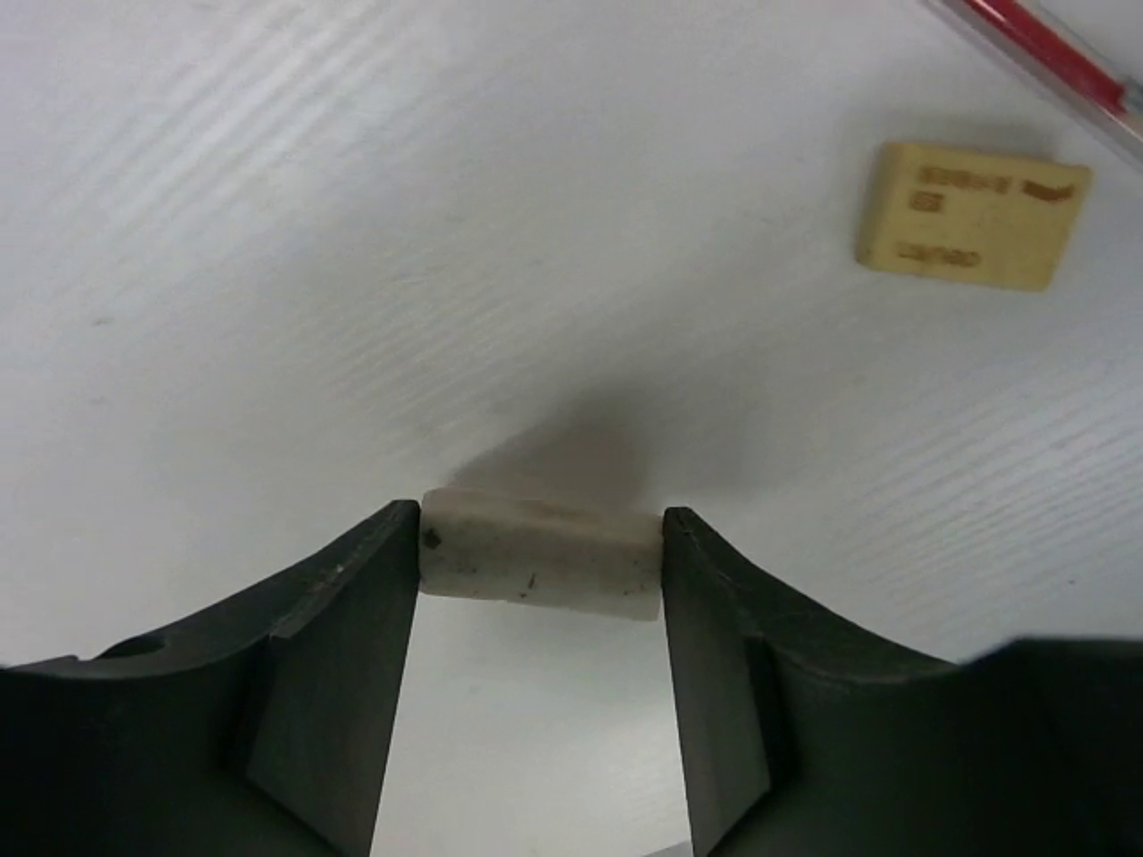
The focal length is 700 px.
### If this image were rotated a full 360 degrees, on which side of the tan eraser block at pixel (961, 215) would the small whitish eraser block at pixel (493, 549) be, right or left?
left

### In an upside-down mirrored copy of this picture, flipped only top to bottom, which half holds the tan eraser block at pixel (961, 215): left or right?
right

